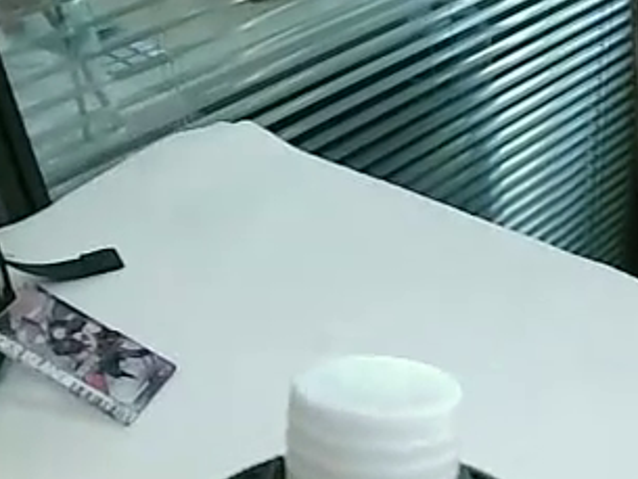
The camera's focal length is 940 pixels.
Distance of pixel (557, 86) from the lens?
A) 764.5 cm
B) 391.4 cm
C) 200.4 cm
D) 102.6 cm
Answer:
D
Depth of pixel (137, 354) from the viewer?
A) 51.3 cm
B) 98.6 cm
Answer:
A
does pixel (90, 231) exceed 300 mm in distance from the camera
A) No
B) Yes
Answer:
B
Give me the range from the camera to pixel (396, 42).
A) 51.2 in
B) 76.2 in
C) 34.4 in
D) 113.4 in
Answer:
C
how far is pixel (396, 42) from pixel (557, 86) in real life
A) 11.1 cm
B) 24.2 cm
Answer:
B
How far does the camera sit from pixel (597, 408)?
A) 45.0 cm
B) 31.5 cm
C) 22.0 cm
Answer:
A
